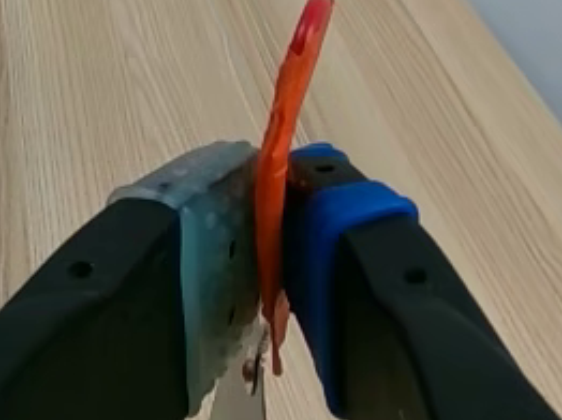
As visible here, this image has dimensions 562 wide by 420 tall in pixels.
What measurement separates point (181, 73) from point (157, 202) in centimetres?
46.8

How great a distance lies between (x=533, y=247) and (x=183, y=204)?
1.473ft

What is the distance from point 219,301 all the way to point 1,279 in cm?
32.8

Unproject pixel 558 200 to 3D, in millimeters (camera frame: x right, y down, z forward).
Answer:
(189, -6, 558)

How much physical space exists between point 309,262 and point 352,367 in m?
0.016

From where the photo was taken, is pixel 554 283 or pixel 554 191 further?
pixel 554 191

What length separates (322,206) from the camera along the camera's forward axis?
107 mm

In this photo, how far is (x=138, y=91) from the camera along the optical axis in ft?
1.770

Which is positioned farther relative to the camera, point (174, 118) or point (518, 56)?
point (518, 56)

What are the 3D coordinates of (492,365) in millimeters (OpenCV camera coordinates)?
(19, 14, 74)

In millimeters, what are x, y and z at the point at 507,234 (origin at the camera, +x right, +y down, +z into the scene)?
(143, 15, 522)

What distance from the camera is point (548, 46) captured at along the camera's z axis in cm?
75.2

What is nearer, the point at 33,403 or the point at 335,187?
the point at 33,403

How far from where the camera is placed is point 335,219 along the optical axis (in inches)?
4.09

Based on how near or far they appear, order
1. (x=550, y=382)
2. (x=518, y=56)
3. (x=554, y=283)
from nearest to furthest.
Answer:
(x=550, y=382)
(x=554, y=283)
(x=518, y=56)

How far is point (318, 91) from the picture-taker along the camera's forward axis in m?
0.582

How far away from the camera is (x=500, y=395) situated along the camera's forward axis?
2.76 inches

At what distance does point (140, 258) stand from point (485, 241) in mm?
445

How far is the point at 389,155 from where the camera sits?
1.807 feet

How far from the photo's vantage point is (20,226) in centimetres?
44.5

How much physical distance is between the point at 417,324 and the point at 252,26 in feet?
1.827

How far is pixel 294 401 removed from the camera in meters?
0.406

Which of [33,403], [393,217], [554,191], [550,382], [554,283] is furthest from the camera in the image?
[554,191]
